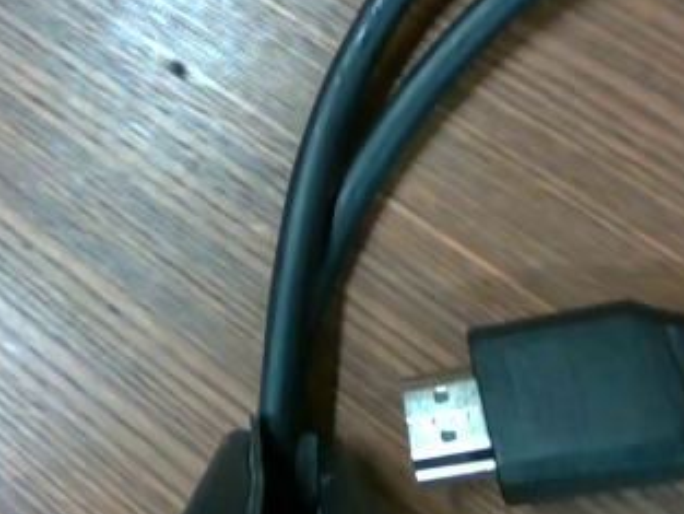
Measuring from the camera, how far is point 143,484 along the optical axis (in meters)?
0.105

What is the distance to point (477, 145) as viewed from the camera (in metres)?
0.100

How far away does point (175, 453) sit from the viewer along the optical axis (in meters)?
0.105

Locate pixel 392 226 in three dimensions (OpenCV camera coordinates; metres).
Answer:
(0.007, -0.004, 0.101)

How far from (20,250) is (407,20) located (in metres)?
0.069

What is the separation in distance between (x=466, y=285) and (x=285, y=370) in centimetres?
2.8

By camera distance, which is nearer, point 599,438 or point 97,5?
point 599,438

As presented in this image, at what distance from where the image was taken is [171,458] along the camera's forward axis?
0.344ft

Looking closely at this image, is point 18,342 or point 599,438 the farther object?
point 18,342

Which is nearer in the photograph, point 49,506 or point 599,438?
point 599,438

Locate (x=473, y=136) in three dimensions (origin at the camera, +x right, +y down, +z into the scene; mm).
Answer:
(18, -17, 100)

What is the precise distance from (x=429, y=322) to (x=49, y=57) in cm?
7.2

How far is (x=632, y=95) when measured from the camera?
98mm

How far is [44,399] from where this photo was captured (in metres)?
0.107

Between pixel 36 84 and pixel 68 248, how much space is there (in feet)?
0.089

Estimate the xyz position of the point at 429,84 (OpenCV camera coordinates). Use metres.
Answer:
(0.012, -0.024, 0.097)

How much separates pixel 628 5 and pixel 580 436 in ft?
0.190

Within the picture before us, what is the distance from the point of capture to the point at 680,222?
0.097 metres

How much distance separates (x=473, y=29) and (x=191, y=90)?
4.2cm

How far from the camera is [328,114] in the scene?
97mm

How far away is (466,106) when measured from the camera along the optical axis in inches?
3.96
